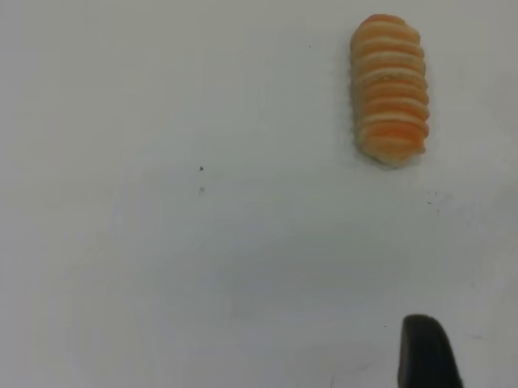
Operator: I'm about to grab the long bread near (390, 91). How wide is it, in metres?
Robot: 0.066 metres
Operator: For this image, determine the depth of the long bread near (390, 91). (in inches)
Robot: 18.7 inches
